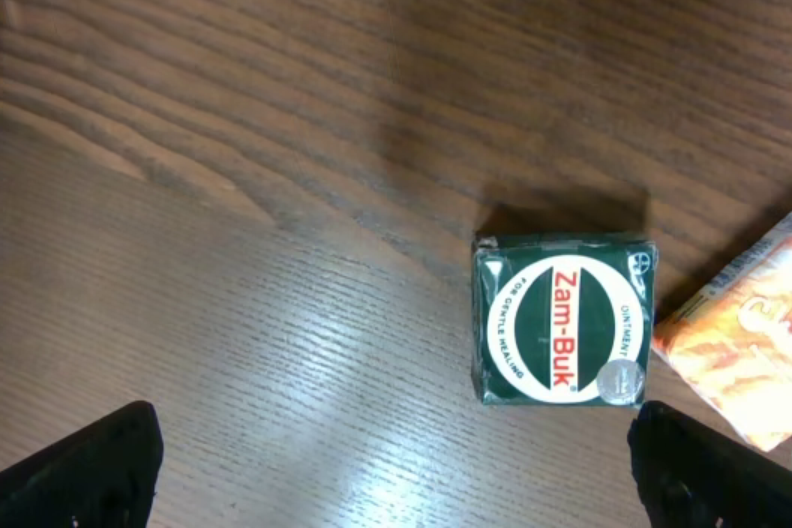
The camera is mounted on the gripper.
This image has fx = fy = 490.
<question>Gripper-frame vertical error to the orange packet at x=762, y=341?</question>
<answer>2.6 cm down</answer>
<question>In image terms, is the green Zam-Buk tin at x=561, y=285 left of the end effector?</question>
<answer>no</answer>
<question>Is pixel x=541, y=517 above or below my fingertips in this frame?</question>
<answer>below</answer>
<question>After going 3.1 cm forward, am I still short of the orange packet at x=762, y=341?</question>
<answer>yes</answer>
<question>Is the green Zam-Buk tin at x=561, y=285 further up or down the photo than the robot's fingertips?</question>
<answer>up</answer>
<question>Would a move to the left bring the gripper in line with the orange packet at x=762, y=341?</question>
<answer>no</answer>
